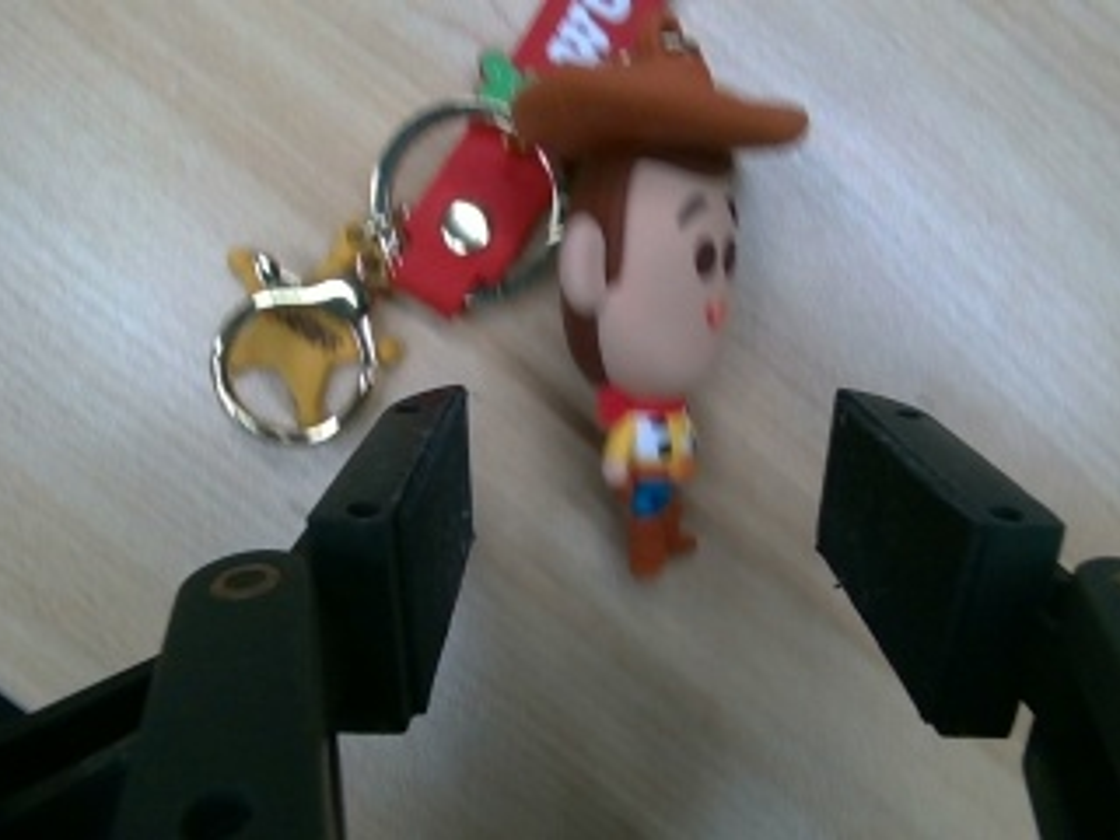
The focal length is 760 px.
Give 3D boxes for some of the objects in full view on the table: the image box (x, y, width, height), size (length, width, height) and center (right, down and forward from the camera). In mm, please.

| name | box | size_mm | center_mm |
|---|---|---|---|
| cowboy doll keychain | [511, 14, 297, 564] | [81, 34, 28] | [17, -19, 110] |

